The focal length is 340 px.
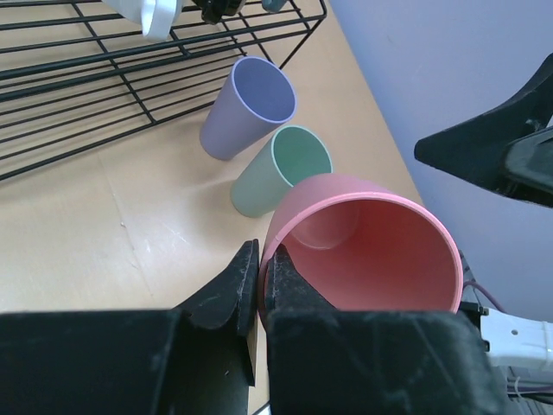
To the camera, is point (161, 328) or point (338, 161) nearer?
point (161, 328)

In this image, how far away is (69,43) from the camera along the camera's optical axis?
15.48 inches

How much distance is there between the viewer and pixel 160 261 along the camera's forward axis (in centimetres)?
38.1

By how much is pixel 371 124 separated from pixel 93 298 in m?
0.605

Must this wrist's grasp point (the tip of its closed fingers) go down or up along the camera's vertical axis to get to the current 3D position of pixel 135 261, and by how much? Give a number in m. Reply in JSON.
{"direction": "down", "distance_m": 0.037}

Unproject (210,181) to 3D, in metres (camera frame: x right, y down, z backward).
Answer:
(-0.091, -0.041, -0.451)

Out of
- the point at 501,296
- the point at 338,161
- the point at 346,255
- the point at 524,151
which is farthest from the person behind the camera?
the point at 501,296

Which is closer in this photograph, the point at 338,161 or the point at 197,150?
the point at 197,150

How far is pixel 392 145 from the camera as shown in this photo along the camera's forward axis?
0.739 metres

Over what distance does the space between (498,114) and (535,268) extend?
0.564 m

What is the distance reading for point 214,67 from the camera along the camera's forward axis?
0.518 meters

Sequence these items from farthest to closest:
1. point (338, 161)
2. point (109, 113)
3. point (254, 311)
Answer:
point (338, 161) > point (109, 113) > point (254, 311)

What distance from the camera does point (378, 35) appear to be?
0.730m

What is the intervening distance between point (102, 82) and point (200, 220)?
0.671 feet

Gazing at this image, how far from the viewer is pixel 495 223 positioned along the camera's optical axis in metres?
0.657

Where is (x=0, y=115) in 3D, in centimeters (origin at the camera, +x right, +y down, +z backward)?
(-27.9, -9.7, -33.5)

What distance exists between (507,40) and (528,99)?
487mm

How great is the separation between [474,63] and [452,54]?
0.152 feet

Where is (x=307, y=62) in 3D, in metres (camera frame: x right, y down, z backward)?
(0.055, -0.292, -0.658)

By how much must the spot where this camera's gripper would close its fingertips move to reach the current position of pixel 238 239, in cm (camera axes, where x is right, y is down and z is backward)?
(-4.8, 1.9, -29.9)

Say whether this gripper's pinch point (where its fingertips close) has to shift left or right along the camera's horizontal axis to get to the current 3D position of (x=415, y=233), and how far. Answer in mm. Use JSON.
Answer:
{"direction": "right", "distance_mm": 64}

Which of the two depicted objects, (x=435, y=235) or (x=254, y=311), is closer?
(x=254, y=311)

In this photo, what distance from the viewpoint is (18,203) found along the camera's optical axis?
321mm

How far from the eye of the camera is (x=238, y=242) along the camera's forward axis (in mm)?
448

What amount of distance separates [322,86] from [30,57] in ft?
1.541

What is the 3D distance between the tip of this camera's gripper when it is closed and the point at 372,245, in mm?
63

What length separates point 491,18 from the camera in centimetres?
58.4
